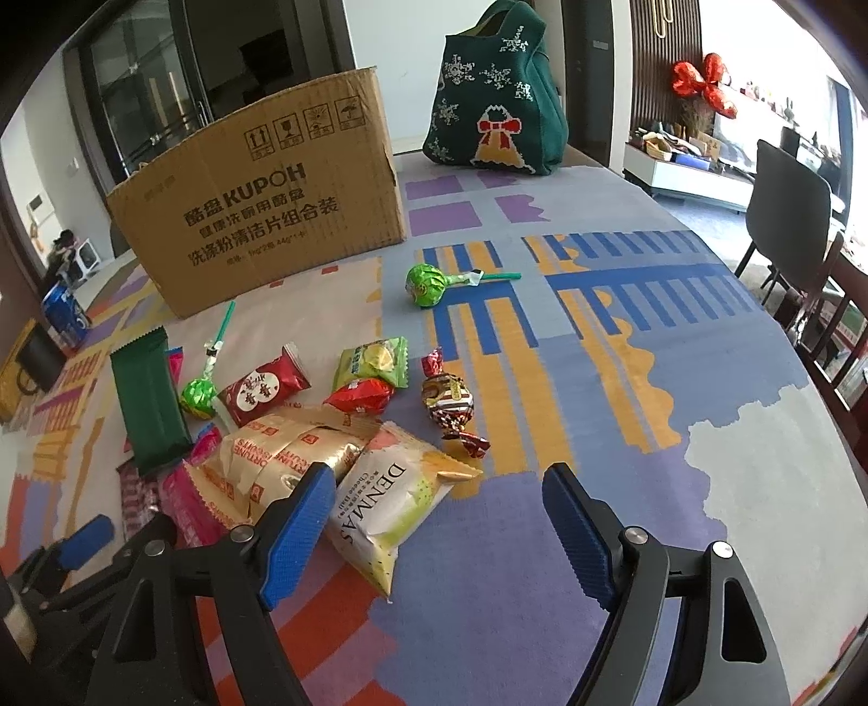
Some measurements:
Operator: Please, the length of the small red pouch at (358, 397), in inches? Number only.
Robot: 1
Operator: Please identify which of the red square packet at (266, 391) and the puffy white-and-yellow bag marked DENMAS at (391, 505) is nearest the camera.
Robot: puffy white-and-yellow bag marked DENMAS
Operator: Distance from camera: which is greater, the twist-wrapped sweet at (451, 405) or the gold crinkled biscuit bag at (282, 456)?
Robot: twist-wrapped sweet
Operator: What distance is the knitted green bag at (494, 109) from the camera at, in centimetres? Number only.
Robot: 28
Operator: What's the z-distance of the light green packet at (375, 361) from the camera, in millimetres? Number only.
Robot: 164
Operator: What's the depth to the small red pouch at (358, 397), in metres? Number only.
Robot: 0.14
